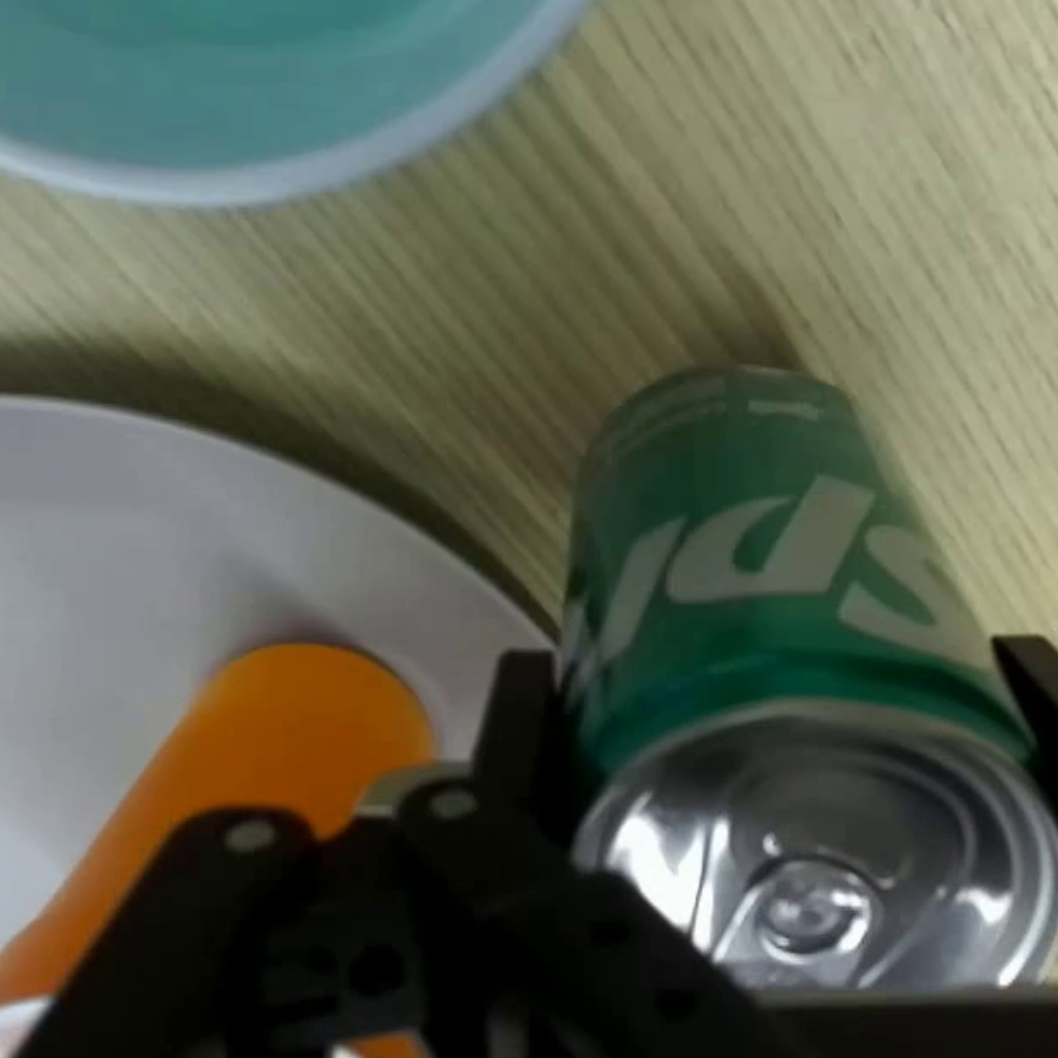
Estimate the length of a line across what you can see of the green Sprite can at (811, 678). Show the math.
Physical size ~ 4.8 cm
Opposite edges: (563, 696), (993, 666)
Apparent size = sqrt((993 - 563)**2 + (696 - 666)**2) = 431 px
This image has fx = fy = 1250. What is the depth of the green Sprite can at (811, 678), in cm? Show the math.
Distance = focal length * physical size / apparent size = 1250 * 4.8 / 431 = 13.9 cm
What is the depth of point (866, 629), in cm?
13.4
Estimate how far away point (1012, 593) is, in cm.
26.6
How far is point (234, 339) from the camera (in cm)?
24.5
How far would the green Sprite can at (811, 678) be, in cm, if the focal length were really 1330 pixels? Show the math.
Distance = focal length * physical size / apparent size = 1330 * 4.8 / 431 = 14.8 cm
